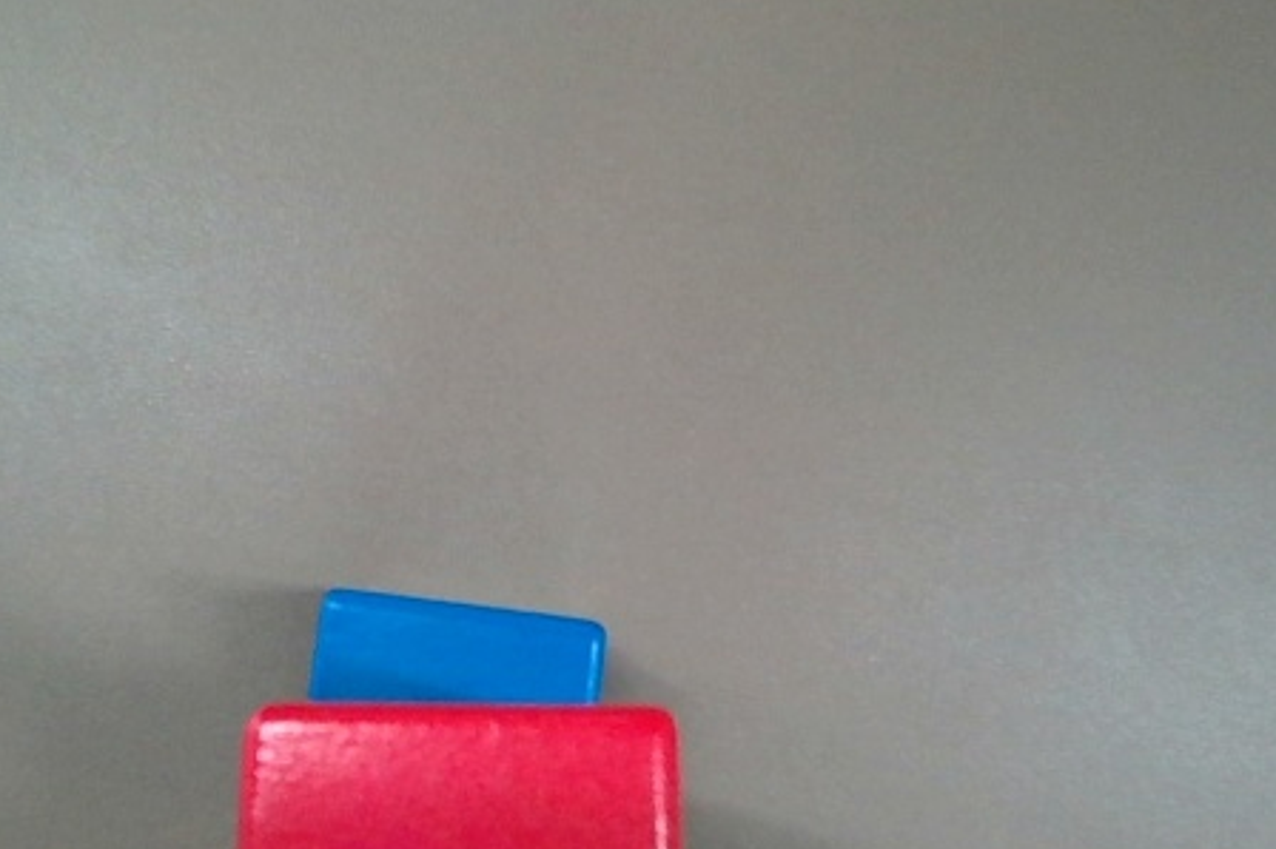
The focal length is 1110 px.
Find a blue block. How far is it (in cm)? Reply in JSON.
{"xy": [385, 648], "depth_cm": 18.9}
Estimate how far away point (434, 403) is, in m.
0.238
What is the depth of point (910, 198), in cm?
25.0
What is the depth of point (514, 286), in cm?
24.1
